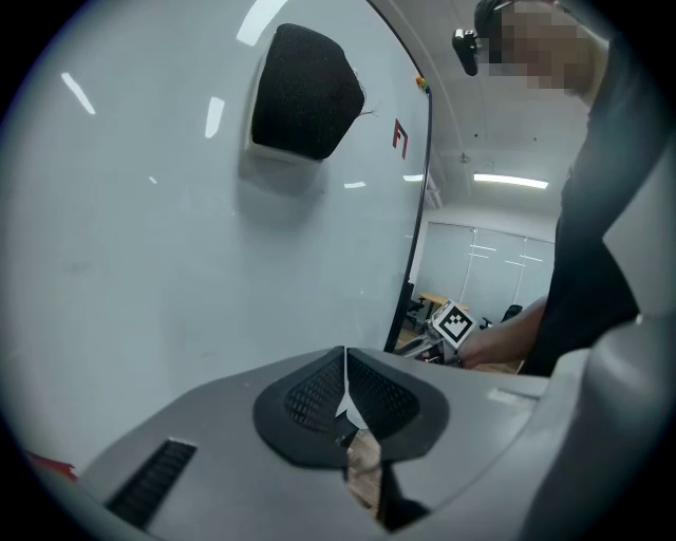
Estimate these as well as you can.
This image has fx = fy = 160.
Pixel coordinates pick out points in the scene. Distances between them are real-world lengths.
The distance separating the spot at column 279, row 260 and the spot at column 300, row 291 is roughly 0.04 meters.
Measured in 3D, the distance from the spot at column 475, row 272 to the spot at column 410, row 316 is 1.69 meters.
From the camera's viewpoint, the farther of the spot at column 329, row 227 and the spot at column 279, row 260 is the spot at column 329, row 227.
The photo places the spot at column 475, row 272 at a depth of 2.74 meters.
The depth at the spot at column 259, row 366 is 0.13 meters.
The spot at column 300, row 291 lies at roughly 0.15 meters from the camera.
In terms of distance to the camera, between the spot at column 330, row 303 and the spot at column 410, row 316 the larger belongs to the spot at column 410, row 316.
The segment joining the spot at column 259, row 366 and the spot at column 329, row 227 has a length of 0.15 meters.
